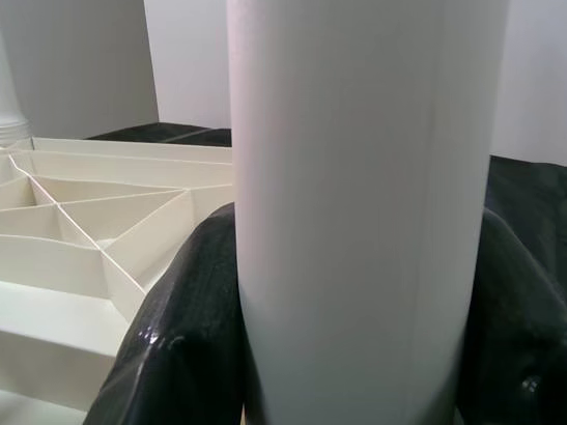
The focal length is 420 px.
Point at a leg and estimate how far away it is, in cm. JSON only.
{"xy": [366, 135], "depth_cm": 5.3}
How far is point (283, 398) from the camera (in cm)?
6.0
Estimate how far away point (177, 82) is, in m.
0.81
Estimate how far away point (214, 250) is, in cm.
6.5
